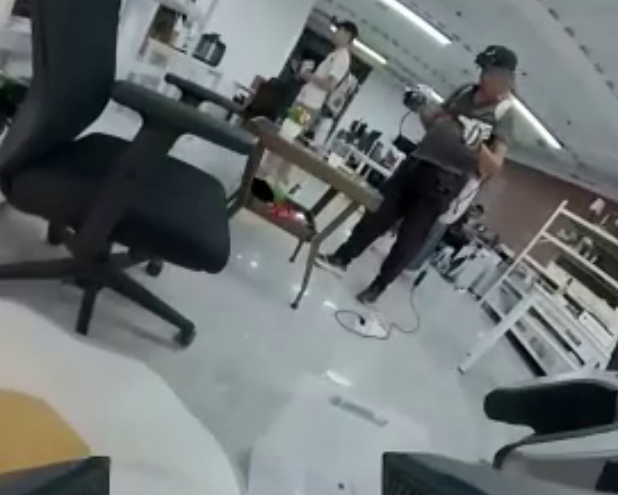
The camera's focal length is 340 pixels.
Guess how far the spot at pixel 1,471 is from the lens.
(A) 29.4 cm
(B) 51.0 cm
A
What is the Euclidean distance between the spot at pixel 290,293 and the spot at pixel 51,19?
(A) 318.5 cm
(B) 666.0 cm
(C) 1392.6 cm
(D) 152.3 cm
D
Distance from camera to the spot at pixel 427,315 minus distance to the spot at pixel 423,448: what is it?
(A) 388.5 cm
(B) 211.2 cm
B
